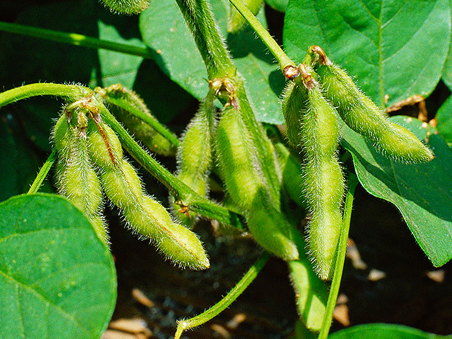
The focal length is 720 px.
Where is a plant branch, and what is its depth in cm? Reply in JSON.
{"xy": [339, 258], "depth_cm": 17.9}
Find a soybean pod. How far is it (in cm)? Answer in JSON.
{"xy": [140, 202], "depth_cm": 18.4}
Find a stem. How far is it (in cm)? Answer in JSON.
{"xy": [169, 178], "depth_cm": 20.0}
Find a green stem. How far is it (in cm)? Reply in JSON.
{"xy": [225, 299], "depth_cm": 19.6}
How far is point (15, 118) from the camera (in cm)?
26.8
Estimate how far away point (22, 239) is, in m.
0.164
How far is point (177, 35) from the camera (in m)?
0.237
